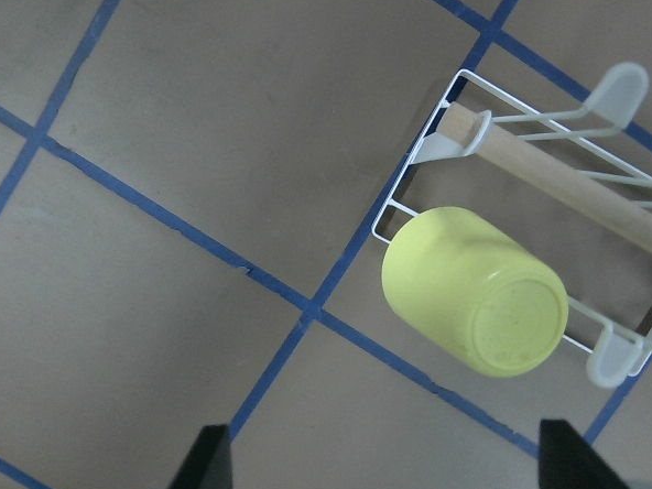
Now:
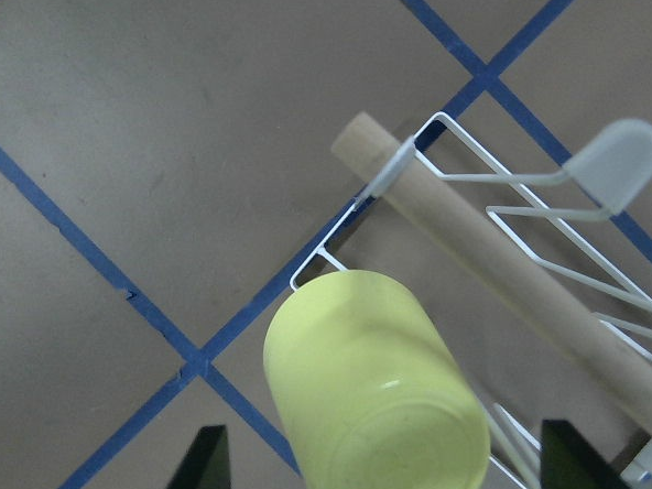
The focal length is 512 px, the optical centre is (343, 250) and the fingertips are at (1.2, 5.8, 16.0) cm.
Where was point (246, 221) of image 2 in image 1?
[324, 192]
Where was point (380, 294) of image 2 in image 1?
[463, 220]
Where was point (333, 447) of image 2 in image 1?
[471, 319]
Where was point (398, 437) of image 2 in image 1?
[510, 304]
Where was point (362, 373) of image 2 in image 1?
[477, 270]
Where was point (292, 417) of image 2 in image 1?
[433, 311]
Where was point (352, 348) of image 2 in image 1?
[463, 257]
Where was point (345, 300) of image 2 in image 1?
[441, 229]
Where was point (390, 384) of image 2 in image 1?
[499, 272]
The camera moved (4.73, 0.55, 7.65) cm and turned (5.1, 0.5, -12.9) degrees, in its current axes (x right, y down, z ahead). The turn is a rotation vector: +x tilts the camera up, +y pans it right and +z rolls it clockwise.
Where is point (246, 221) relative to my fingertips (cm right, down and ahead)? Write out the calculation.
Same point in image 1: (324, 192)
Lens distortion: small
Without the rotation = (324, 192) rotated by (-5.1, -0.5, 12.9) degrees = (328, 234)
Disparity in x = 328 - 246 = 82 px
Pixels from centre = 328 - 343 = -15 px
Depth = (focal length · move right - pixels from centre · move ahead) / disparity = (512 · 4.73 - (-15) · 7.65) / 82 = (2421.76 - (-114.75)) / 82 = 2536.51 / 82 = 30.9 cm
Right of the camera = (x - centre x) · depth / focal length = (246 - 343) · 30.9 / 512 = -5.9 cm
Down from the camera = (y - centre y) · depth / focal length = (221 - 250) · 30.9 / 512 = -1.8 cm
From the fingertips = (right, down, depth) - fingertips = (-5.9, -1.8, 30.9) - (1.2, 5.8, 16.0) = (-7.1, -7.6, 14.9) cm
If I closed now, would that point be between the fingertips? no
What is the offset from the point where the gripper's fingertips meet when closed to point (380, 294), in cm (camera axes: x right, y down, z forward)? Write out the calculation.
Same point in image 1: (463, 220)
Lens distortion: small
Without the rotation = (463, 220) rotated by (-5.1, -0.5, 12.9) degrees = (457, 292)
Disparity in x = 457 - 380 = 77 px
Pixels from centre = 457 - 343 = 114 px
Depth = (focal length · move right - pixels from centre · move ahead) / disparity = (512 · 4.73 - 114 · 7.65) / 77 = (2421.76 - 872.1) / 77 = 1549.66 / 77 = 20.1 cm
Right of the camera = (x - centre x) · depth / focal length = (380 - 343) · 20.1 / 512 = 1.5 cm
Down from the camera = (y - centre y) · depth / focal length = (294 - 250) · 20.1 / 512 = 1.7 cm
From the fingertips = (right, down, depth) - fingertips = (1.5, 1.7, 20.1) - (1.2, 5.8, 16.0) = (0.3, -4.1, 4.1) cm
If I closed now, would that point be between the fingertips? no
